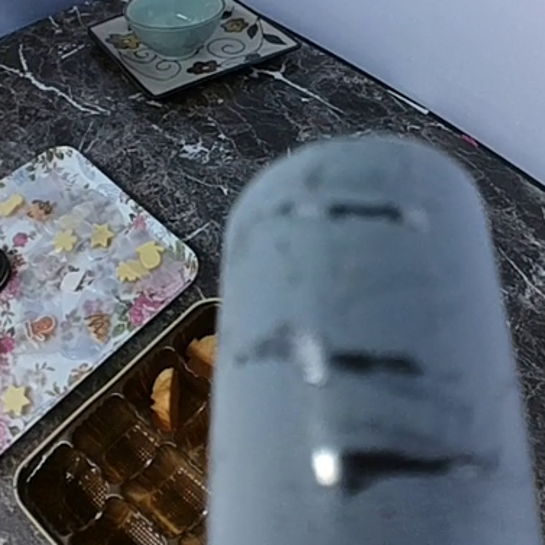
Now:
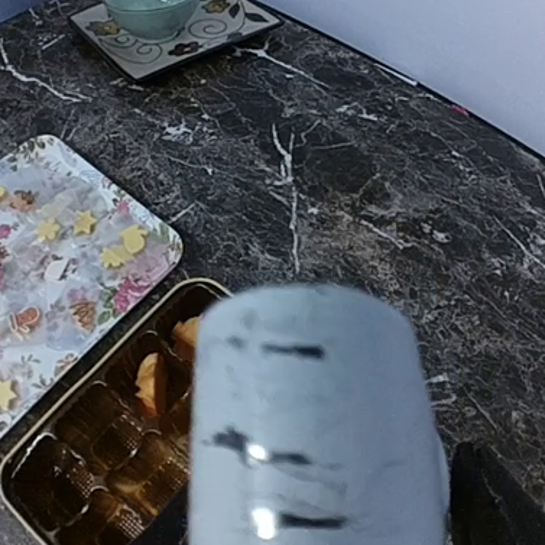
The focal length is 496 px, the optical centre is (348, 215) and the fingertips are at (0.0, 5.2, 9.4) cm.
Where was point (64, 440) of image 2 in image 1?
[79, 448]
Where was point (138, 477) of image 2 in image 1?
[150, 486]
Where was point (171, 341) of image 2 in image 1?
[186, 358]
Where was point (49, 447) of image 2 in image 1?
[63, 454]
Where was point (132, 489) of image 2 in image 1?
[143, 497]
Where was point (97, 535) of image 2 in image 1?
[107, 541]
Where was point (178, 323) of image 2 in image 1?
[194, 340]
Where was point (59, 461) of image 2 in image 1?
[72, 468]
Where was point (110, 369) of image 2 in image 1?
[127, 382]
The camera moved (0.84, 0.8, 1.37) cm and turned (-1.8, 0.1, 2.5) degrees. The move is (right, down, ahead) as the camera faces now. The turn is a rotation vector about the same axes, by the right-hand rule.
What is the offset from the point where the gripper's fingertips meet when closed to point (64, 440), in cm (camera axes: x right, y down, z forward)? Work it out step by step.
In image 1: (79, 448)
Lens distortion: too large to triangulate
Estimated depth ≈ 22.3 cm
Right of the camera ≈ -15.6 cm
Down from the camera ≈ 12.4 cm
From the fingertips = (right, down, depth) − fingertips = (-15.6, 12.4, 22.3) − (0.0, 5.2, 9.4) = (-15.6, 7.2, 12.9) cm
Would closing now pinch that exact spot? no
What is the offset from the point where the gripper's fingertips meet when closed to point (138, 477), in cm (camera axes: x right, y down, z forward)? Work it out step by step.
In image 1: (150, 486)
Lens distortion: too large to triangulate
Estimated depth ≈ 23.1 cm
Right of the camera ≈ -11.6 cm
Down from the camera ≈ 14.5 cm
From the fingertips = (right, down, depth) − fingertips = (-11.6, 14.5, 23.1) − (0.0, 5.2, 9.4) = (-11.6, 9.3, 13.7) cm
Would closing now pinch that exact spot? no
